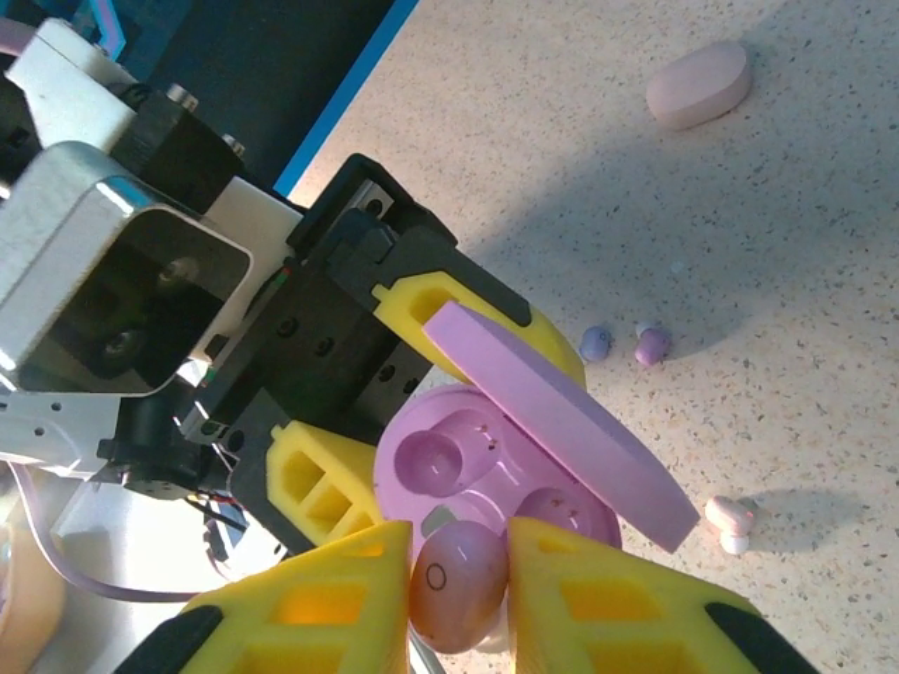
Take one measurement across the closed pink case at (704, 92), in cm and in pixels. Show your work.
True span ≈ 4.4 cm
Opposite edges: (686, 56), (717, 117)
Span in pixels = √((717 - 686)² + (117 - 56)²) = 68 px
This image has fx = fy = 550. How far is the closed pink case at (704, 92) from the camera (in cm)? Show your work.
Depth = focal length · true span / span in pixels = 550 · 4.4 / 68 = 35.6 cm
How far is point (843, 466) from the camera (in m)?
0.251
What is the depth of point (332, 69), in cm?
67.1
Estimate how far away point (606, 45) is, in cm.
42.2
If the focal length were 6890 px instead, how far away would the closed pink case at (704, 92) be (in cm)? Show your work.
Depth = focal length · true span / span in pixels = 6890 · 4.4 / 68 = 445.8 cm
